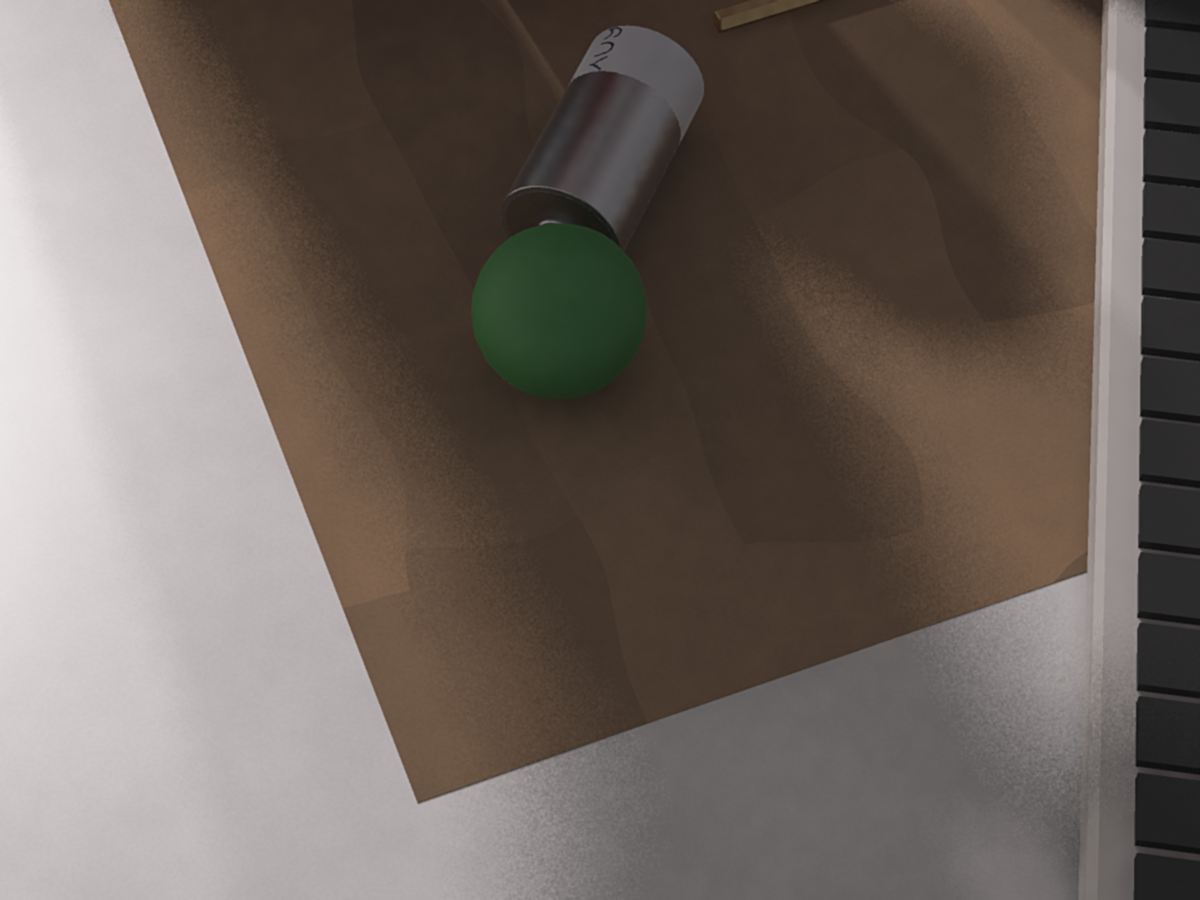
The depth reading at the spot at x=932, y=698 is 52.9 cm.
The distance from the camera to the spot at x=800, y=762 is 52.0 cm.
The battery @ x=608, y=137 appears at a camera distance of 58.4 cm.
